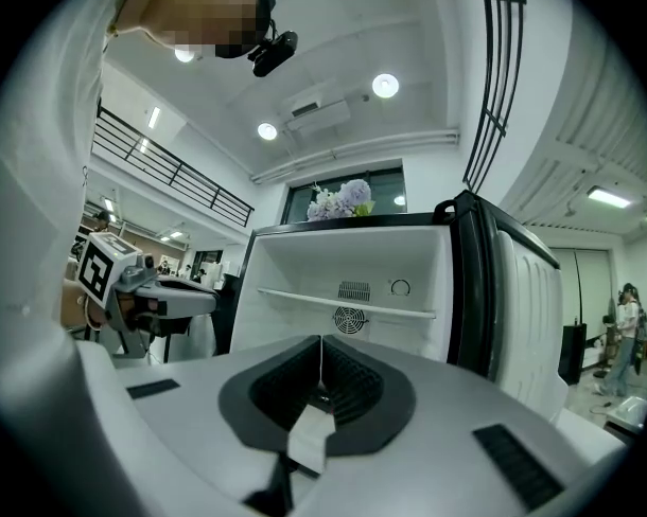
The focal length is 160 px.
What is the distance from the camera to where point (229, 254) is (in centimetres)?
495.4

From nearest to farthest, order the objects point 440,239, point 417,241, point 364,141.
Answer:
point 440,239 < point 417,241 < point 364,141

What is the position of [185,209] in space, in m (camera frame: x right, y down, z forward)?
(-3.480, -1.246, 3.183)

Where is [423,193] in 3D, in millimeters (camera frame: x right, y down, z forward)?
(2004, -1306, 2771)

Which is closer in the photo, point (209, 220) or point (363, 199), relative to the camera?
point (363, 199)

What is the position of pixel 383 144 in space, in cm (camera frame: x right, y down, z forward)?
(146.4, -278.5, 329.2)

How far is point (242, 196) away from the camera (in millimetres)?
4667

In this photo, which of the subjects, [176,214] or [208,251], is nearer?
[176,214]

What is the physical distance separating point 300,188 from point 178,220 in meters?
3.805

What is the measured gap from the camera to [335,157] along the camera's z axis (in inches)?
154.37

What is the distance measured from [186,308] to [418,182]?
3836 millimetres

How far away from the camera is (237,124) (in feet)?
10.771

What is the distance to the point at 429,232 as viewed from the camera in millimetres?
204

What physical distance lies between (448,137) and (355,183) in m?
4.522

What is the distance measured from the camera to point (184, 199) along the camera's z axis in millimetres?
3077

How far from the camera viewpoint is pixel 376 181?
3745 millimetres

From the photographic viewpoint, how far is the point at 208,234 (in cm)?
430.3

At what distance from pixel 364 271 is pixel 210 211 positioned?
4771 millimetres

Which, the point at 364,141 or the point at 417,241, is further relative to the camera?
the point at 364,141

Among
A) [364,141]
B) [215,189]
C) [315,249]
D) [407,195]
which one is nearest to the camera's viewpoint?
[315,249]

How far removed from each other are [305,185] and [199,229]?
3.485 m

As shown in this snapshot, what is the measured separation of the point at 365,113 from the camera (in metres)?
2.930

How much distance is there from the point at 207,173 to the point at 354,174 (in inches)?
162.07
